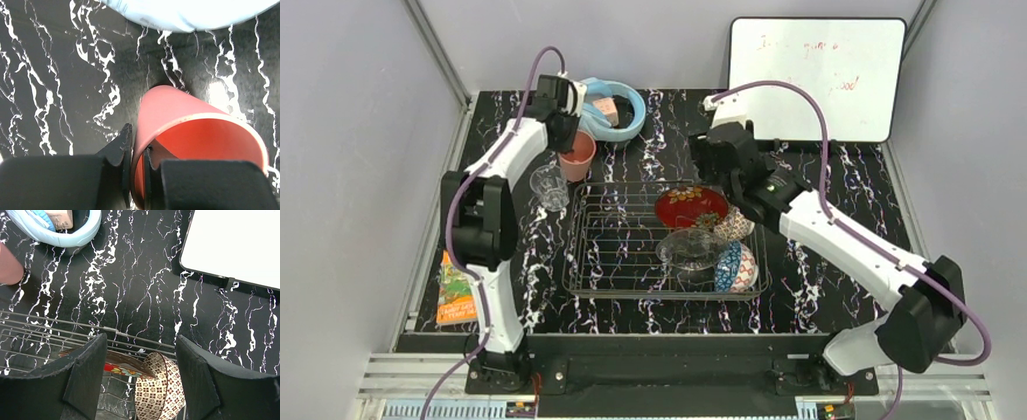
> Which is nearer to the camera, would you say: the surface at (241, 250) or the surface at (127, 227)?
the surface at (241, 250)
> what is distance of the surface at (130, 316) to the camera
approx. 0.394 metres
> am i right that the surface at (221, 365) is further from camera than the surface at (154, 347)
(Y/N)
N
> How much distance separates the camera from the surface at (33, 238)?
approx. 0.406 metres
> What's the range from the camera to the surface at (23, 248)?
approx. 0.425 metres
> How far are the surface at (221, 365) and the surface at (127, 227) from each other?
approx. 0.466 metres
